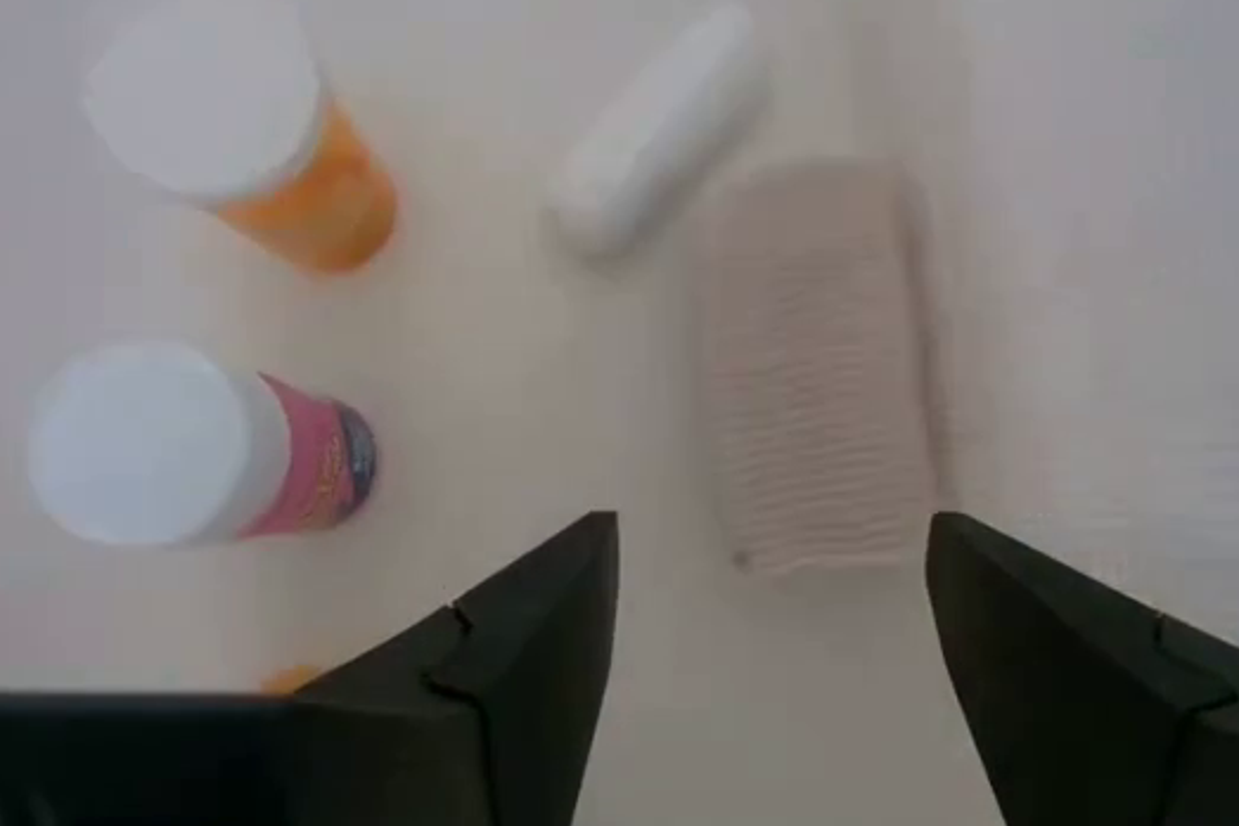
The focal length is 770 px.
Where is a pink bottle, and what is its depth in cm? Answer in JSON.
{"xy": [185, 446], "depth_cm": 14.4}
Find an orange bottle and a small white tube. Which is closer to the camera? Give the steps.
Orange bottle: pixel (247, 145), depth ~ 15.9 cm
Small white tube: pixel (655, 126), depth ~ 21.4 cm
Compare the depths: 15.9 < 21.4
Answer: orange bottle
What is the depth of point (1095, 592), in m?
0.077
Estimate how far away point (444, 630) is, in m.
0.070
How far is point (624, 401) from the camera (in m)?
0.212
